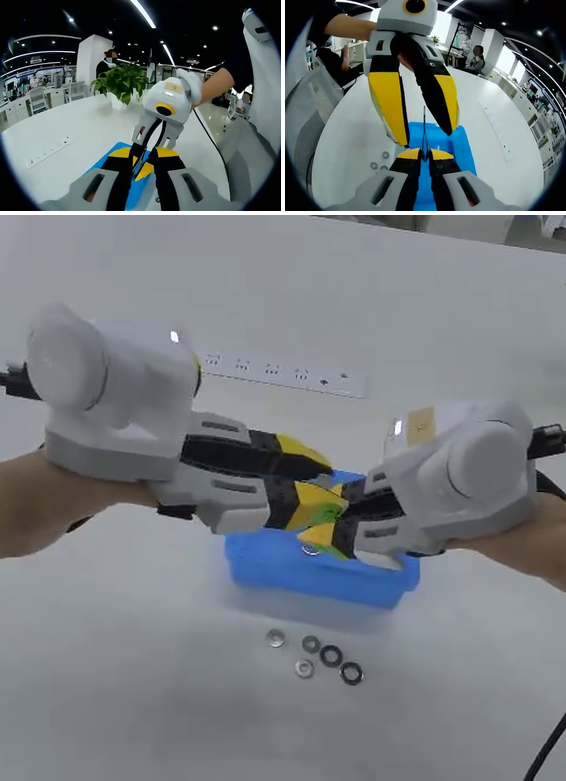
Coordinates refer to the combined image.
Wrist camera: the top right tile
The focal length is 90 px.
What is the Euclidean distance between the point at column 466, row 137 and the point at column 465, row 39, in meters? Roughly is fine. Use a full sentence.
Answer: Measured point to point, the point at column 466, row 137 and the point at column 465, row 39 are 2.08 m apart.
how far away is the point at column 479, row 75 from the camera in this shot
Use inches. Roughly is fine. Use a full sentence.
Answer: The depth of the point at column 479, row 75 is 63 in.
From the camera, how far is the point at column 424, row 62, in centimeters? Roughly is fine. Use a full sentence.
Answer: The camera is separated from the point at column 424, row 62 by 8 cm.
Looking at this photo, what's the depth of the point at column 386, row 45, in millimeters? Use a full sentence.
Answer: The distance between the lens and the point at column 386, row 45 is 66 mm.
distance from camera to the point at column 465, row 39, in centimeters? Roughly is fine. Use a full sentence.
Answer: In this image, the depth of the point at column 465, row 39 is roughly 142 cm.
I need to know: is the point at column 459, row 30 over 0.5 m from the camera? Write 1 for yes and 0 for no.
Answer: 1
